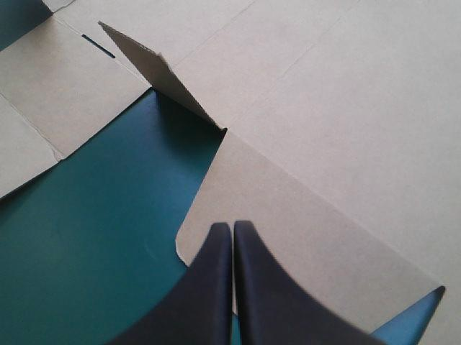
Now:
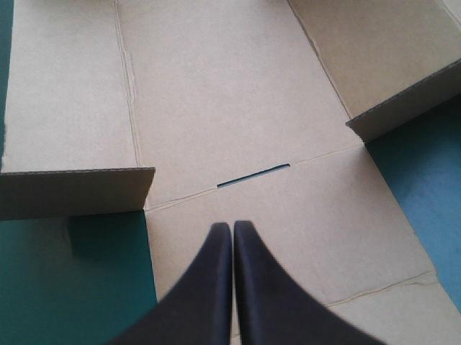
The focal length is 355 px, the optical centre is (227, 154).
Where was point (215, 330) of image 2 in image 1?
on the gripper
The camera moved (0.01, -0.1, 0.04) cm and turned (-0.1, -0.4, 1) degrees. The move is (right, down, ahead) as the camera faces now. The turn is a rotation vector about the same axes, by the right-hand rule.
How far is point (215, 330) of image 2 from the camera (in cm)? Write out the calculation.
In image 1: it moves with the camera, so can't triangulate
Estimated depth ≈ 6.1 cm
